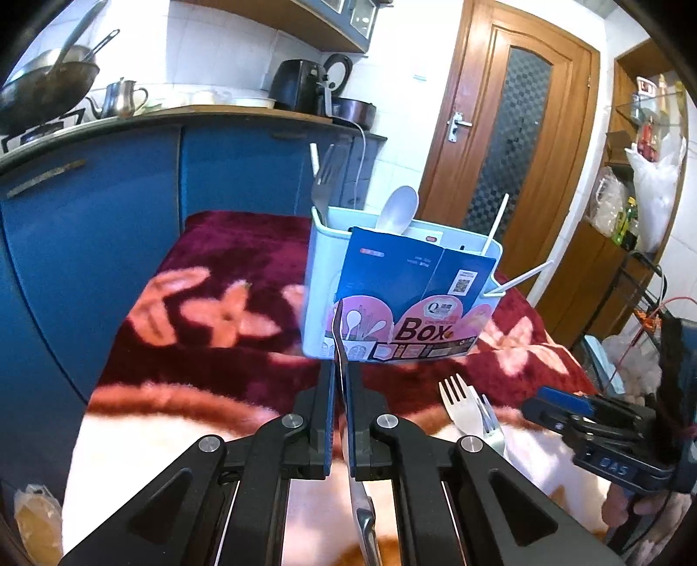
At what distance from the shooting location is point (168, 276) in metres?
0.26

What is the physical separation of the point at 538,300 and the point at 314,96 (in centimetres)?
155.6

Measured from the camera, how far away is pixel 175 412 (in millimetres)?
151

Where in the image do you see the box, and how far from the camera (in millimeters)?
(404,282), 186 millimeters

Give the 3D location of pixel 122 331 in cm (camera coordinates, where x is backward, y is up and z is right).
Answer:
(-20.1, -3.4, -21.9)

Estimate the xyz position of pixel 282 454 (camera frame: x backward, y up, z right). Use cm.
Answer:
(-6.1, -4.1, -1.6)

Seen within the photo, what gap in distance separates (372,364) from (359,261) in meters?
0.10

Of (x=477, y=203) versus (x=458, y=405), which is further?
(x=477, y=203)

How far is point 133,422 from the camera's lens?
0.432 ft

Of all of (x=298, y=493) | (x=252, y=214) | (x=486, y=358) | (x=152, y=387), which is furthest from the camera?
(x=252, y=214)

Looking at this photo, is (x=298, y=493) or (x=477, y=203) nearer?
(x=298, y=493)

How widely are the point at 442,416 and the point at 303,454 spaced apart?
0.17m

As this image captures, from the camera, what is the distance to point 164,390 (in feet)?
0.53

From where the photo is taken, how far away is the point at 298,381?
0.653ft

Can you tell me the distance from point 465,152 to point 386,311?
4.545 ft

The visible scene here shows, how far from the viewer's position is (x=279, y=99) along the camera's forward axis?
883 mm

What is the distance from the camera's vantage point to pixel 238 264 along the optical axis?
315mm

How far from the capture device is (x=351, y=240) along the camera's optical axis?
167 mm
